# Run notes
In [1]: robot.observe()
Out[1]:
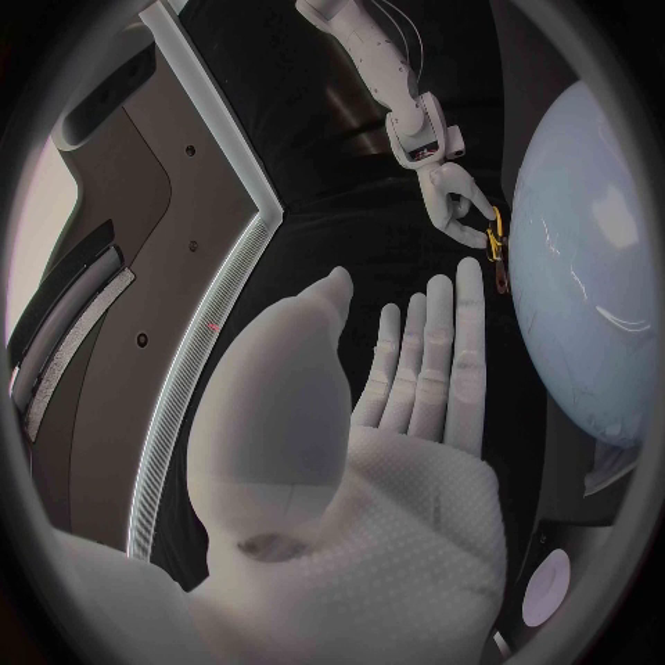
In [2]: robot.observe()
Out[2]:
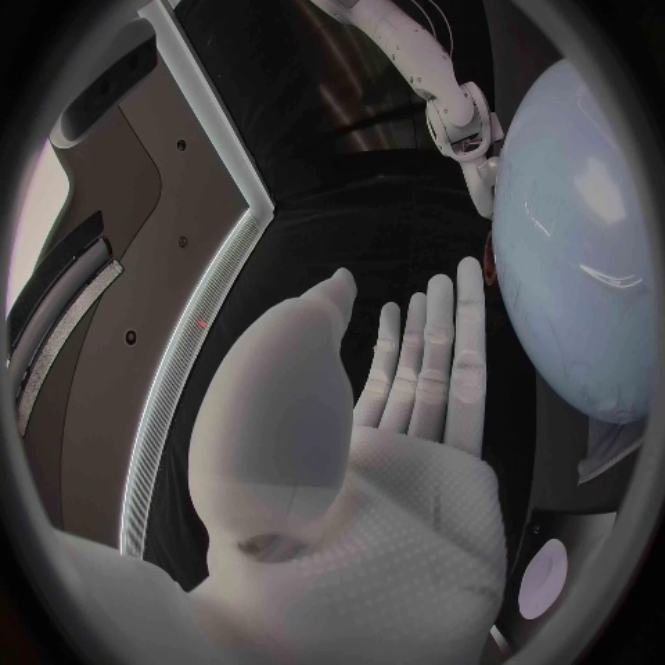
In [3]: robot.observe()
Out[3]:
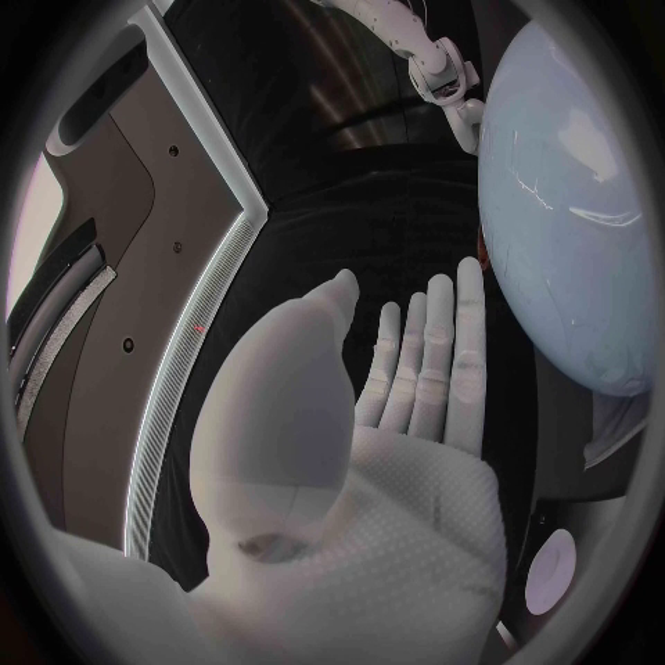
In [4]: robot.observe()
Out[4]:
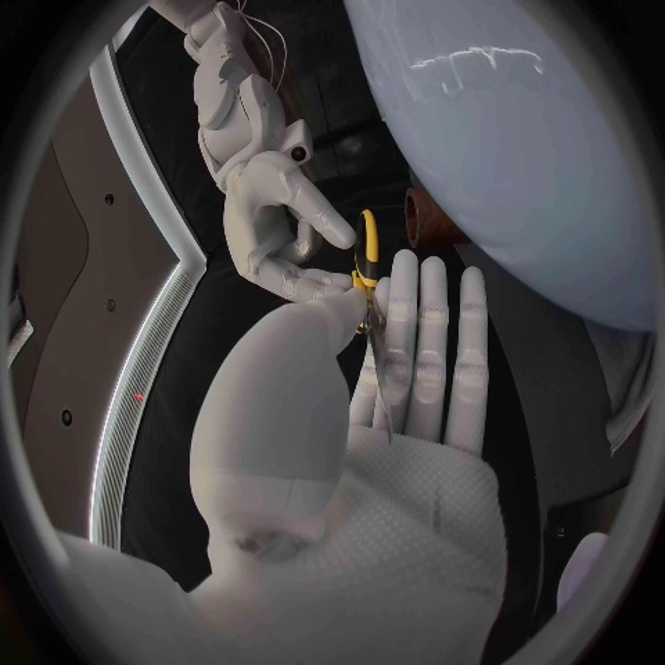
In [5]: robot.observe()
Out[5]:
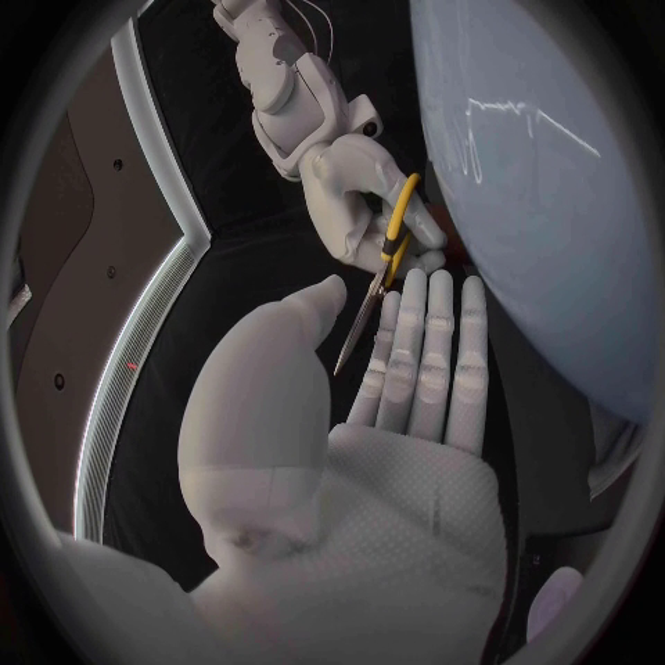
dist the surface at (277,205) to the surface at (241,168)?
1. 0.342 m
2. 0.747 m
1
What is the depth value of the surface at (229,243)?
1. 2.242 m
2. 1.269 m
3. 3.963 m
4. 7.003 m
2
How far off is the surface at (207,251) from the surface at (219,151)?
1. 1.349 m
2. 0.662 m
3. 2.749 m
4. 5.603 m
2
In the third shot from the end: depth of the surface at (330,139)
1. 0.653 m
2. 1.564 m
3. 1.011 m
3
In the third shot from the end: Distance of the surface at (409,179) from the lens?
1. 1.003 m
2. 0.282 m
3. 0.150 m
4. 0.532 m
1
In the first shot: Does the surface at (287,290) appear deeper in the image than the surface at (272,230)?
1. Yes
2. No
2
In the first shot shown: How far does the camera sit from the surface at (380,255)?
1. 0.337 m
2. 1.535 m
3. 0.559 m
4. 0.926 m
4
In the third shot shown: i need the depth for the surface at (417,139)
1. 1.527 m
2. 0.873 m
2
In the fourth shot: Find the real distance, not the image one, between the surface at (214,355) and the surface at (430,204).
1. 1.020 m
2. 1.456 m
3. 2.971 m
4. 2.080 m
1
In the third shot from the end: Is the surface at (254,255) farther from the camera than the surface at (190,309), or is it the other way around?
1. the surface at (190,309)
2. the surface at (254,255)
2
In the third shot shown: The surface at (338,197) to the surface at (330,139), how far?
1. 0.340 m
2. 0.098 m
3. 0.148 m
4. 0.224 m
1
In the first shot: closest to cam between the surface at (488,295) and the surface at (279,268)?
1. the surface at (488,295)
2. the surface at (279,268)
1
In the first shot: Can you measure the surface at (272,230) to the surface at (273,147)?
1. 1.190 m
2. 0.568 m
2
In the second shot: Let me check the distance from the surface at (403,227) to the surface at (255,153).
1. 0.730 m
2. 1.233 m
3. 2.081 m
2
